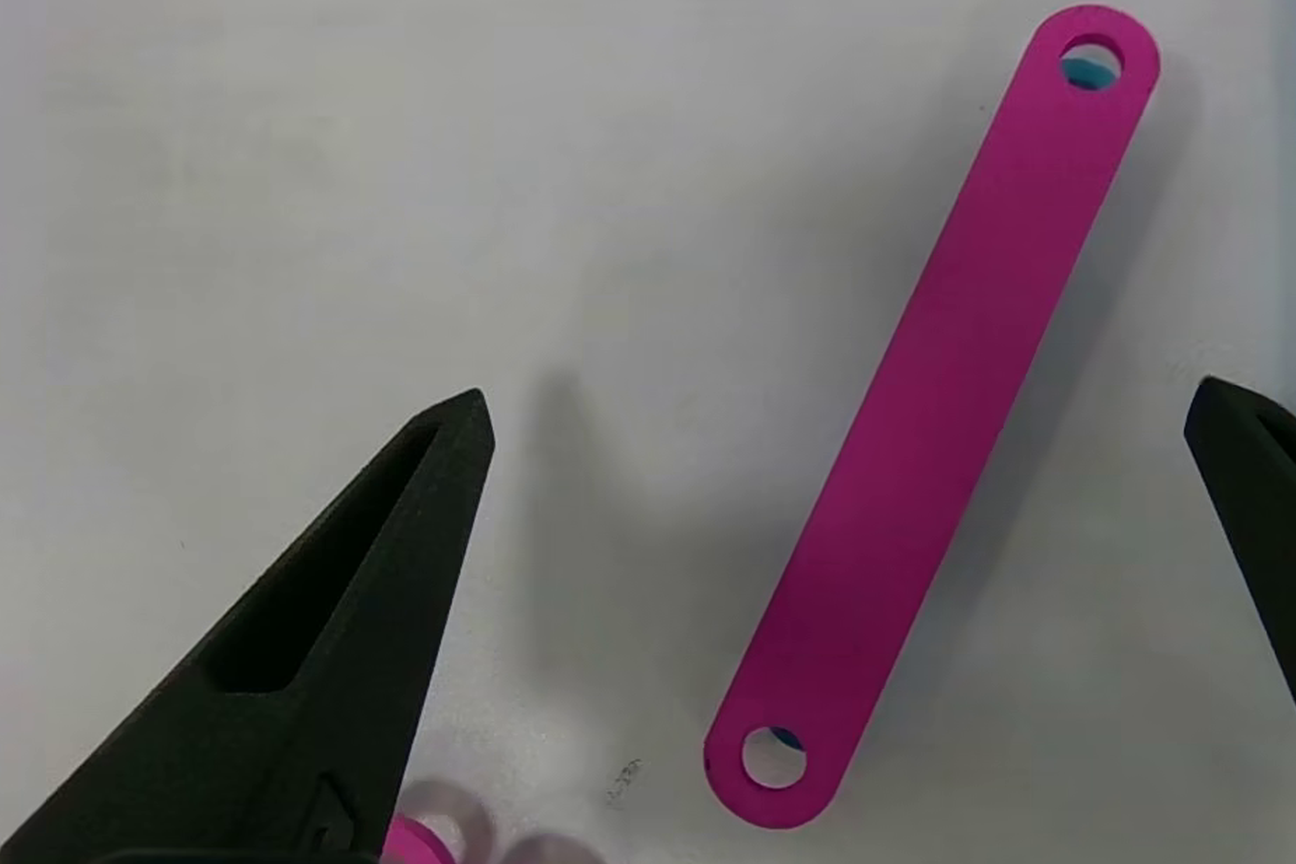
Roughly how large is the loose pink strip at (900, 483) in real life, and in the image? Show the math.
True span ~ 13.0 cm
Opposite edges: (745, 821), (1119, 11)
Span in the image = sqrt((1119 - 745)**2 + (821 - 11)**2) = 892 px
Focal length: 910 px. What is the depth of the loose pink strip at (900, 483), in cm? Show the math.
Distance = focal length * true span / span in the image = 910 * 13.0 / 892 = 13.3 cm
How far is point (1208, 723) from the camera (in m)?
0.135
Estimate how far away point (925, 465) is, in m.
0.130
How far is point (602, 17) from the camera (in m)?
0.157
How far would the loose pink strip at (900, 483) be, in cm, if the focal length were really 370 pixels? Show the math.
Distance = focal length * true span / span in the image = 370 * 13.0 / 892 = 5.4 cm
